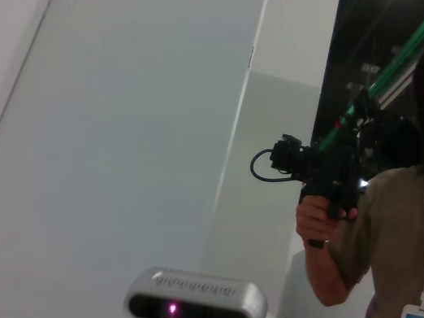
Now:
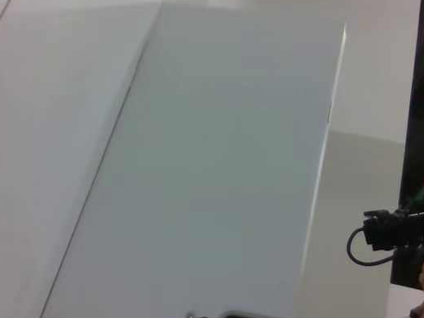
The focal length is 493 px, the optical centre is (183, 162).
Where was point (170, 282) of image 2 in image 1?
[83, 222]
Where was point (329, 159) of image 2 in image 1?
[250, 100]
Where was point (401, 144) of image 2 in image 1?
[318, 88]
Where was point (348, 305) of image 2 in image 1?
[257, 239]
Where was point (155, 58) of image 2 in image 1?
out of view
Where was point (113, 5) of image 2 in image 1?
out of view
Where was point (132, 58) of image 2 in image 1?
out of view
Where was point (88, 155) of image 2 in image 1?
out of view
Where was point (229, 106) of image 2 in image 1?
[151, 43]
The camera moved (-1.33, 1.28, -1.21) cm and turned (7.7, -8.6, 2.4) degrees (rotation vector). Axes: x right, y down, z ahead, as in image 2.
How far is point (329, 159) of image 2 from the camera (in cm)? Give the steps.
Same point in image 1: (250, 100)
Lens distortion: small
With the camera's turn undone = (250, 100) rotated by (-7.7, 8.6, -2.4) degrees = (325, 161)
Parallax in x = 325 − 329 = -4 px, too small to triangulate
Depth by eye ≈ 211.8 cm
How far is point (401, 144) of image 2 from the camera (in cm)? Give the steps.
Same point in image 1: (318, 88)
Lens distortion: small
With the camera's turn undone = (318, 88) rotated by (-7.7, 8.6, -2.4) degrees = (397, 145)
Parallax in x = 397 − 401 = -4 px, too small to triangulate
Depth by eye ≈ 211.0 cm
